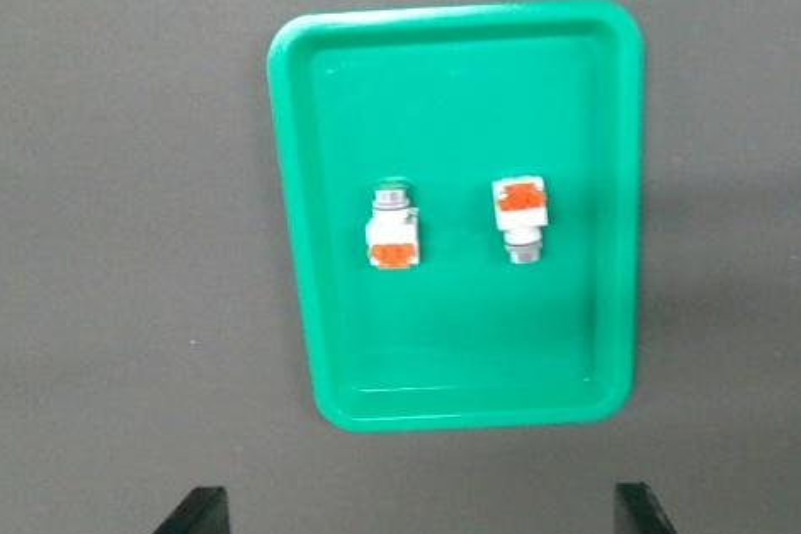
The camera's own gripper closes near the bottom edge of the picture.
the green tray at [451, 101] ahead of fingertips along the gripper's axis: 35 centimeters
